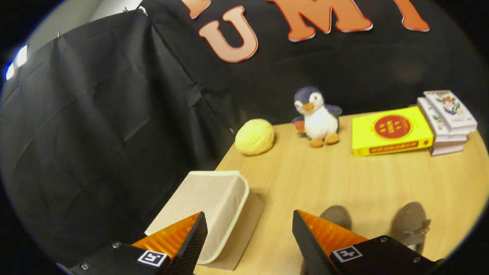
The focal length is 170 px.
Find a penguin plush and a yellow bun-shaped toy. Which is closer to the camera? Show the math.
Penguin plush: at (320, 114), depth ≈ 53.9 cm
Yellow bun-shaped toy: at (254, 139), depth ≈ 66.2 cm
Compare the depths: 53.9 < 66.2
Closer: penguin plush
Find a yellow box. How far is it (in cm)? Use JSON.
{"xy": [391, 131], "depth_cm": 39.0}
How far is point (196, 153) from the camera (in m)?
1.095
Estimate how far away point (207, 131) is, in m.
1.110
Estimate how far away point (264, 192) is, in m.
0.525
